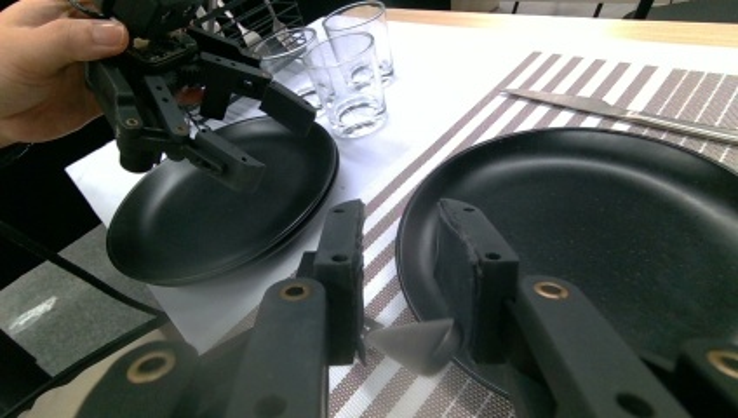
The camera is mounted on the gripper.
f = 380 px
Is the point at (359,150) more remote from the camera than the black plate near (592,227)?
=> yes
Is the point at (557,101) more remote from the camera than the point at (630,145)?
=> yes
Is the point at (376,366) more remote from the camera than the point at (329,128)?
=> no
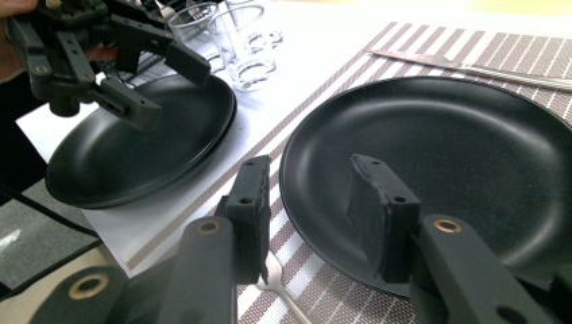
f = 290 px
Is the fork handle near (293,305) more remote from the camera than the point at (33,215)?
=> no
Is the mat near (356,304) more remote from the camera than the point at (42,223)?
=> no
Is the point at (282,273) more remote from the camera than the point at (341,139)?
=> no
